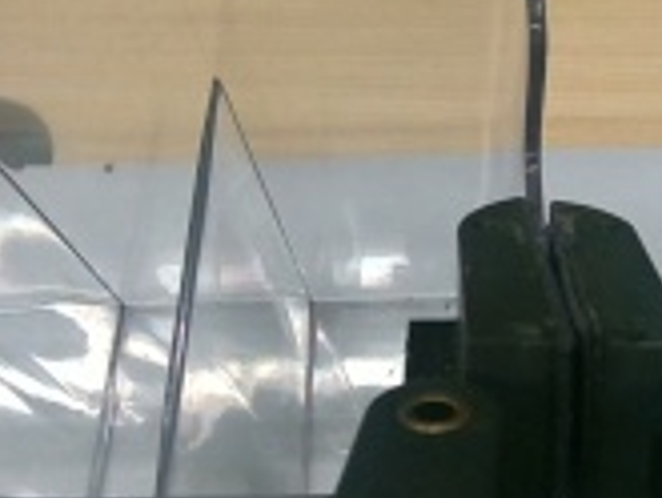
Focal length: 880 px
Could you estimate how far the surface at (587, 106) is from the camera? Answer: Looks like 0.241 meters.
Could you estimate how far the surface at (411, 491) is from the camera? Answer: Looks like 0.063 meters.
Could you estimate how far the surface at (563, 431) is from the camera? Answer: Looks like 0.078 meters.
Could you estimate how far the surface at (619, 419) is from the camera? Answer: Looks like 0.075 meters.
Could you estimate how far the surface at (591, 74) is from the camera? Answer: Looks like 0.246 meters.
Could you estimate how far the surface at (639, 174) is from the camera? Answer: Looks like 0.203 meters.
